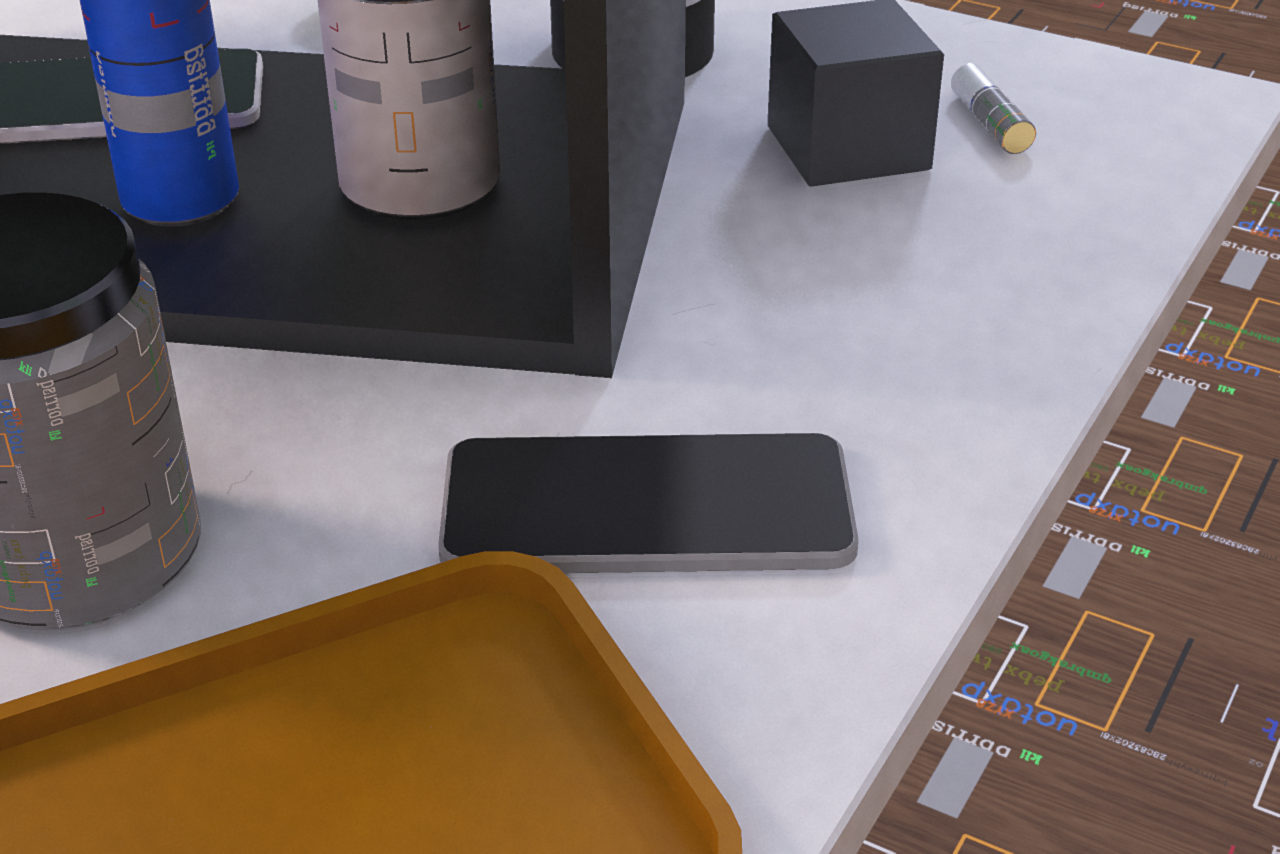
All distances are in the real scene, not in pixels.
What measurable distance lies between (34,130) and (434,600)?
383 mm

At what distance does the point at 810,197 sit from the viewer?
33.97 inches

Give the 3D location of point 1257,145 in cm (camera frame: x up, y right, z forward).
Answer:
(13.9, 30.5, 90.2)

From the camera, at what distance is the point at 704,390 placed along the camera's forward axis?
0.74 metres

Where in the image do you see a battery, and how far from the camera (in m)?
[993,108], 0.899 m

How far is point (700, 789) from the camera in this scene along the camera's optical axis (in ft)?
1.80

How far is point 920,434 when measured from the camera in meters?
0.72

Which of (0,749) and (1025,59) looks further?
(1025,59)

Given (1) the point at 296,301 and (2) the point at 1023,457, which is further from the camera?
(1) the point at 296,301

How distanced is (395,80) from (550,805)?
1.132ft

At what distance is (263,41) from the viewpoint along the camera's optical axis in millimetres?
1000

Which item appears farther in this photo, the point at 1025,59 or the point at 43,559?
the point at 1025,59

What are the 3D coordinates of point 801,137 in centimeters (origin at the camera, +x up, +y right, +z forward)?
(13.8, 7.7, 86.7)

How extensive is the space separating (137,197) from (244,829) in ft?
1.15

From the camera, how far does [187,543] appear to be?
0.64 m

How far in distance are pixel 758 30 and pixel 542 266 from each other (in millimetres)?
289

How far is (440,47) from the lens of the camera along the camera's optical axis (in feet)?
2.52

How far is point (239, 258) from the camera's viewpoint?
792 millimetres
